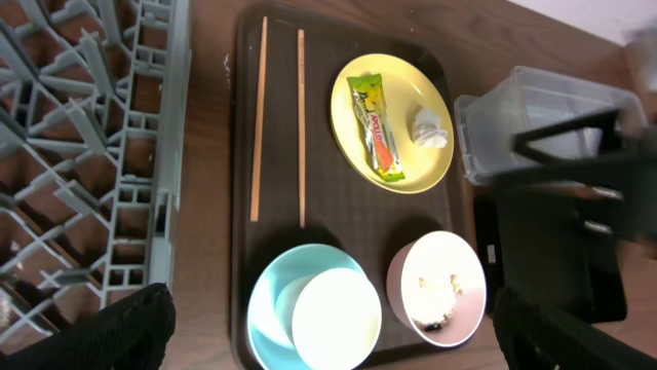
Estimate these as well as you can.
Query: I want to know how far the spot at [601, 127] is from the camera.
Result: 25.7 centimeters
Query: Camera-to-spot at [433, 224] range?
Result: 43.1 centimeters
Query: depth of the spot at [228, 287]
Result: 31.0 centimeters
